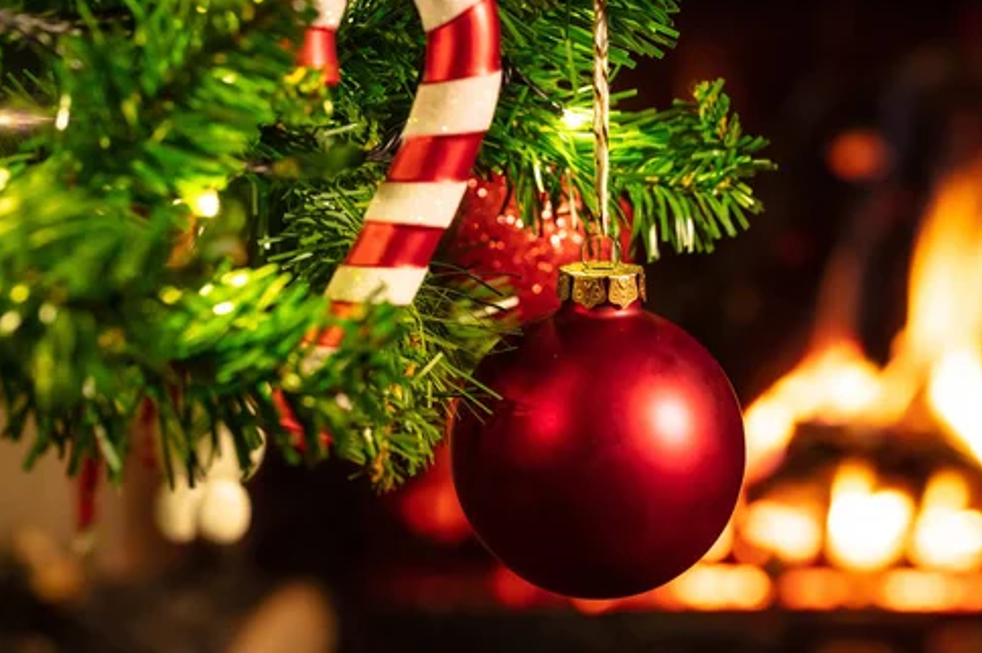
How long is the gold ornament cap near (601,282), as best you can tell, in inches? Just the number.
0.7
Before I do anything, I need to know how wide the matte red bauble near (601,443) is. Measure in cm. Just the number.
6.0
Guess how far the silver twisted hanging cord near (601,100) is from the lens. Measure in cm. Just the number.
41.5
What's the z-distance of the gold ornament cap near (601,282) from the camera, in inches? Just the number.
16.0
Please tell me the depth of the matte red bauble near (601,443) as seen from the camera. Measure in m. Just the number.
0.391
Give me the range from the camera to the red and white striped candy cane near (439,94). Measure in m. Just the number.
0.382
